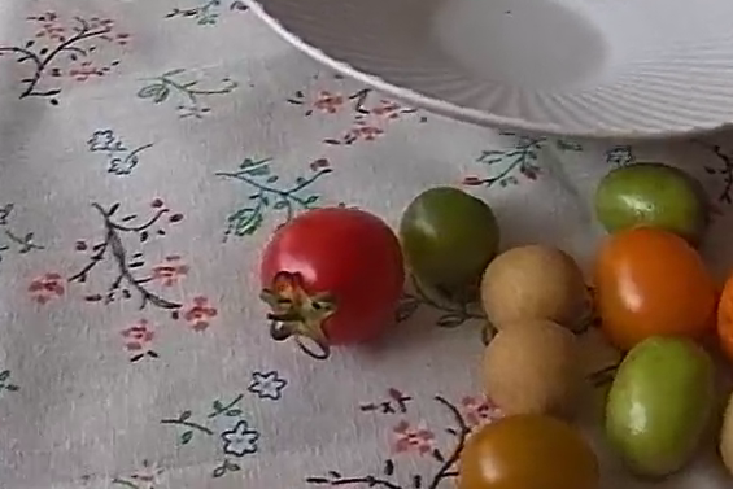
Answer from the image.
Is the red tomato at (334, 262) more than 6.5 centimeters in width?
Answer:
nope
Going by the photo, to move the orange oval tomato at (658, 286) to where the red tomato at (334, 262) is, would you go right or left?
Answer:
left
